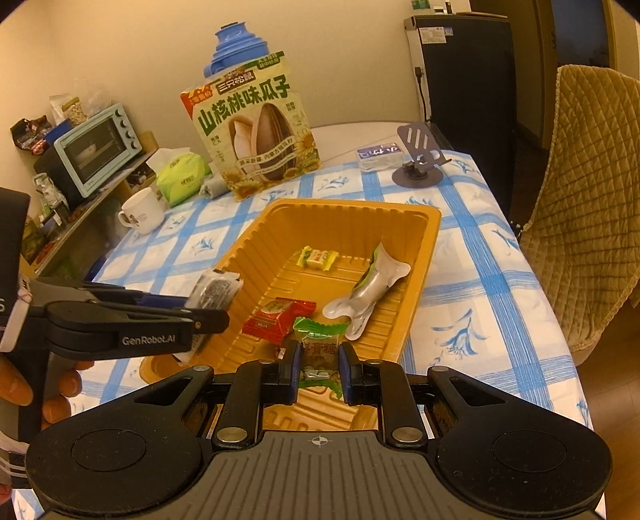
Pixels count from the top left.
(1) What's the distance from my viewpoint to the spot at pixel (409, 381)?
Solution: It's about 9 cm away.
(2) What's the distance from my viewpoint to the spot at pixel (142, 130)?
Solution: It's about 117 cm away.
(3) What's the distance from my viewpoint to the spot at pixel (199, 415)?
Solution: It's about 7 cm away.
